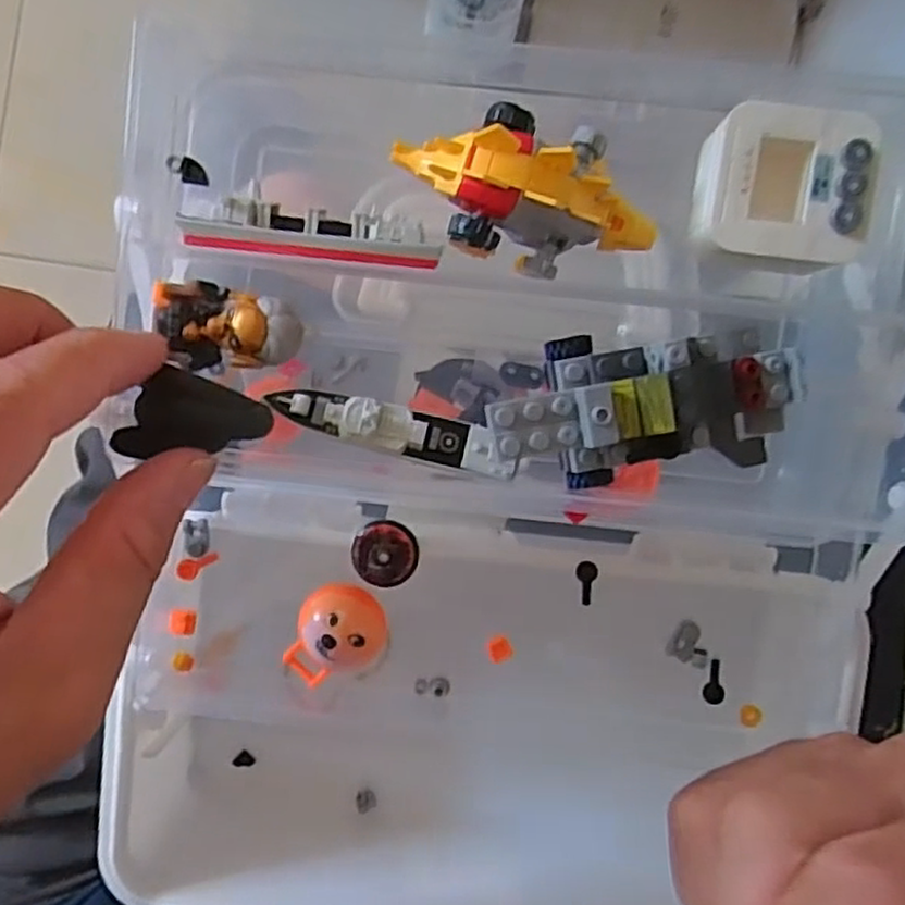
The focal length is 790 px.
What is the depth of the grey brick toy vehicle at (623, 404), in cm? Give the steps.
Edges: (489, 434), (799, 392)
Real size ≈ 8.6 cm
Apparent size = sqrt((799 - 489)^2 + (434 - 392)^2) = 313 px
Distance from the camera = focal length * real size / apparent size = 790 * 8.6 / 313 = 21.7 cm
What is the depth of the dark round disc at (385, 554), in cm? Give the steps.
Edges: (350, 553), (420, 553)
Real size ≈ 2.4 cm
Apparent size = 420 - 350 = 70 px
Distance from the camera = focal length * real size / apparent size = 790 * 2.4 / 70 = 27.1 cm
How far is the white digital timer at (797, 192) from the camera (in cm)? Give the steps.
Edges: (696, 171), (872, 193)
Real size ≈ 4.9 cm
Apparent size = sqrt((872 - 696)^2 + (193 - 171)^2) = 177 px
Distance from the camera = focal length * real size / apparent size = 790 * 4.9 / 177 = 21.9 cm
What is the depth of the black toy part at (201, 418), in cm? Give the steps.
Edges: (113, 431), (271, 430)
Real size ≈ 4.5 cm
Apparent size = sqrt((271 - 113)^2 + (431 - 430)^2) = 158 px
Distance from the camera = focal length * real size / apparent size = 790 * 4.5 / 158 = 22.5 cm
